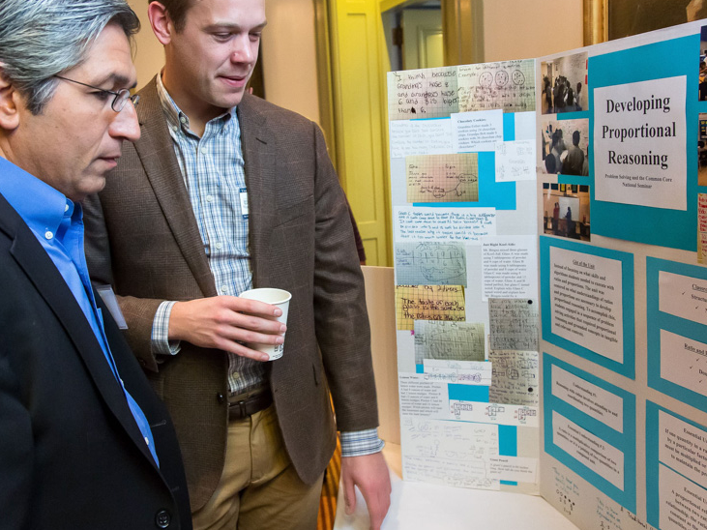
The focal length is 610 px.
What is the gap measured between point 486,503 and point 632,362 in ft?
1.72

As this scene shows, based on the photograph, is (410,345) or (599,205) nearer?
(599,205)

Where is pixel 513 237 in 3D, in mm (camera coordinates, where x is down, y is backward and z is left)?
(-61, -1333, -343)

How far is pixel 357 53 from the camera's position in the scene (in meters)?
4.09

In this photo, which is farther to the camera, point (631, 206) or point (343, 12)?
point (343, 12)

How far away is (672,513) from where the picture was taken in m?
1.08

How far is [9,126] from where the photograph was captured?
0.74 metres

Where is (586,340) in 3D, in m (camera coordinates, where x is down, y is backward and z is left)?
(0.15, -1.22, -0.45)

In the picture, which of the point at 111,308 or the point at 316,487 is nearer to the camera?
the point at 111,308

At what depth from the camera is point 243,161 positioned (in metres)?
1.27

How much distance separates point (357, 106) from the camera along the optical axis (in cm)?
412

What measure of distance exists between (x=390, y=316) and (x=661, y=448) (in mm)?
768

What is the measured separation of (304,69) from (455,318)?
3.28 metres

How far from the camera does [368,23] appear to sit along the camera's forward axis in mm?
4123

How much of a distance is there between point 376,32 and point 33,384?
395cm

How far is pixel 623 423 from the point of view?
3.82 ft

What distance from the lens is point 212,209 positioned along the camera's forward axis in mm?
1229

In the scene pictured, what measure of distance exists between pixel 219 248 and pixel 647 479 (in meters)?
0.90

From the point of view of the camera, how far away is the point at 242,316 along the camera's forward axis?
1.06 m

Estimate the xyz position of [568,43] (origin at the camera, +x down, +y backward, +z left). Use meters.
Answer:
(-0.60, -1.64, -0.58)

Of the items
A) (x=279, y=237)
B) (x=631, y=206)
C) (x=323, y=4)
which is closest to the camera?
(x=631, y=206)

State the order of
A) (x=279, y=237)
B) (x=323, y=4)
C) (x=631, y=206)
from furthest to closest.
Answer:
1. (x=323, y=4)
2. (x=279, y=237)
3. (x=631, y=206)

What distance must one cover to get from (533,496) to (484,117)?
865mm
